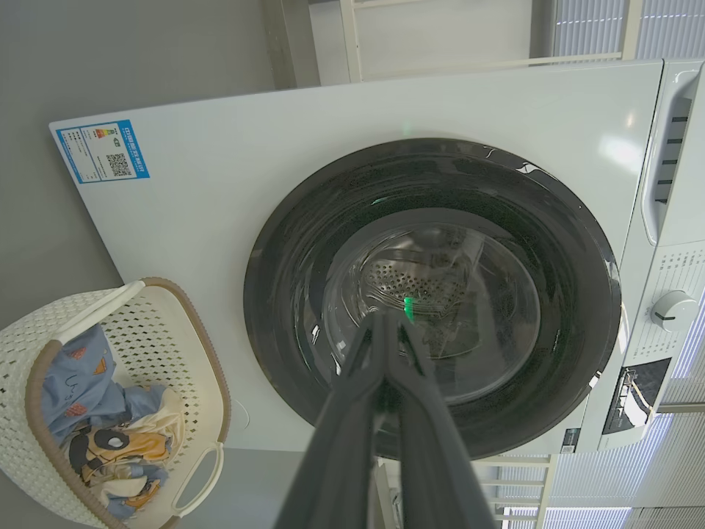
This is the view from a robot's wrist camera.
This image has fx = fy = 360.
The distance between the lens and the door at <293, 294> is 448 mm.
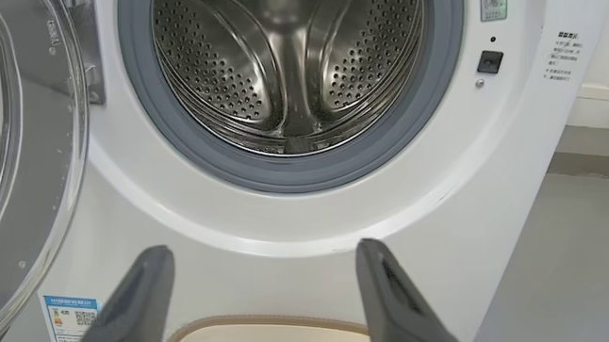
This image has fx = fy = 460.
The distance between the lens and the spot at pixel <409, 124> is 480 mm.
